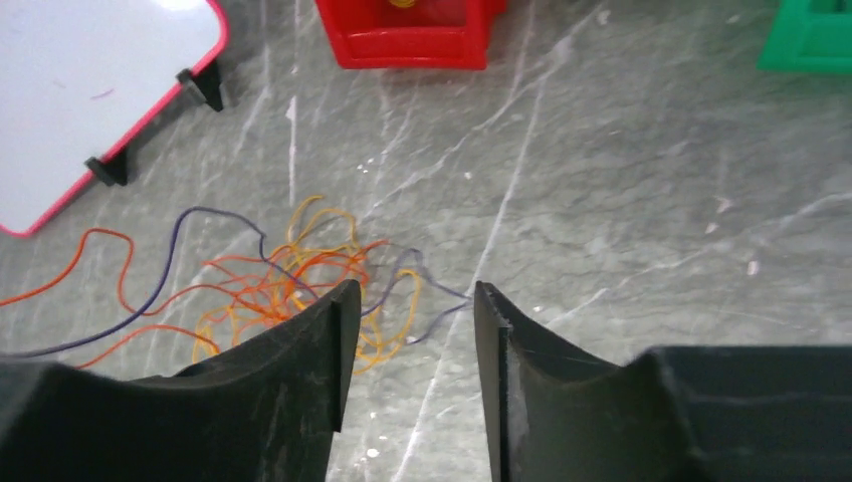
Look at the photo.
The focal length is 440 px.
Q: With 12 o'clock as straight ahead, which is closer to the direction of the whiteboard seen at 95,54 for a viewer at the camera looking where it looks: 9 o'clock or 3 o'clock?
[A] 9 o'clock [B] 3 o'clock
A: A
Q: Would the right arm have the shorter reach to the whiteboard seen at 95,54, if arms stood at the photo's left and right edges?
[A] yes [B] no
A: B
